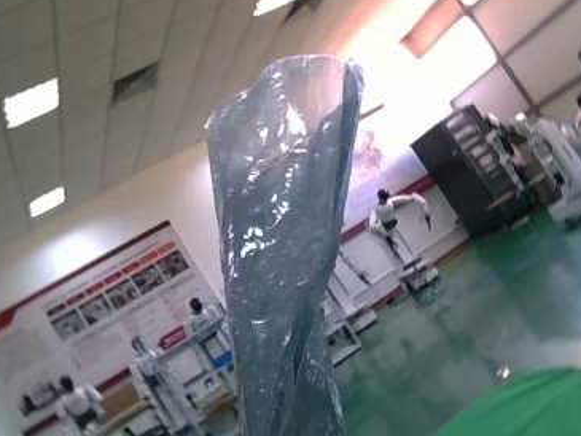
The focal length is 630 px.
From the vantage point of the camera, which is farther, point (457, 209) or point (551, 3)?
point (457, 209)

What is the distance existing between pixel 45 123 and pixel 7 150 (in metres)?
0.398

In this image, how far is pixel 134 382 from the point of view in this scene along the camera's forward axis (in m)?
6.229

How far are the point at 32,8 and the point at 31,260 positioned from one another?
3.805m

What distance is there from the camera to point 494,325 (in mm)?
4827

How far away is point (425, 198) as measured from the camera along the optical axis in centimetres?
797.5

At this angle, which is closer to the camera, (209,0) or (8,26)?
(8,26)

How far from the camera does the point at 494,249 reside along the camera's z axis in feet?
24.188

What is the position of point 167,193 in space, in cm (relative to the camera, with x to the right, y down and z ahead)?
(-149.2, -29.5, 751.3)

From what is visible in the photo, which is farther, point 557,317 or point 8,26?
point 557,317

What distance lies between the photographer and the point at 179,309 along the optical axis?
705.1 cm

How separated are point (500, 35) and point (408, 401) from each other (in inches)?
194.32

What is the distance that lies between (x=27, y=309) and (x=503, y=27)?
627.1 cm

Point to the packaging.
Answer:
[284, 290]

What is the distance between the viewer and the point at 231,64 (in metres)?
6.329

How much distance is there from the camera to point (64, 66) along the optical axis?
14.753 feet

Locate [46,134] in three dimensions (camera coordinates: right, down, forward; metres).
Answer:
(-2.087, -0.718, 5.223)

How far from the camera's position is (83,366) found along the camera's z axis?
6.583 m
